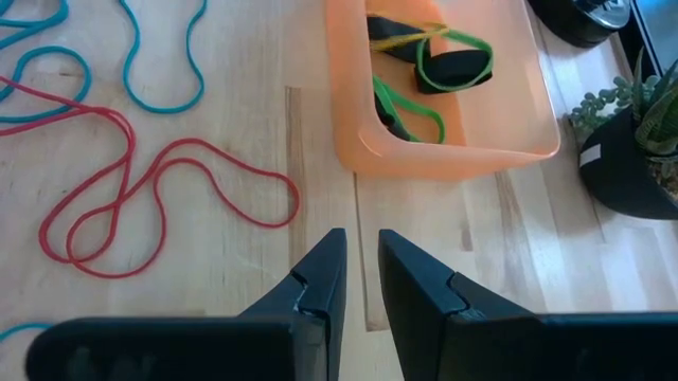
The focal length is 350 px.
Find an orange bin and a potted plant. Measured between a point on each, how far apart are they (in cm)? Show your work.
Orange bin: pixel (498, 114), depth: about 24.5 cm
Potted plant: pixel (629, 152), depth: about 25.6 cm
Offset in the image plane: about 10.7 cm
Depth offset = 25.6 - 24.5 = 1.1 cm
Distance = sqrt(offset in the image plane^2 + depth offset^2) = sqrt(10.7^2 + 1.1^2) = 10.8 cm
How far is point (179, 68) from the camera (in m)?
0.204
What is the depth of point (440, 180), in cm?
25.0
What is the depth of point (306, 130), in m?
0.222
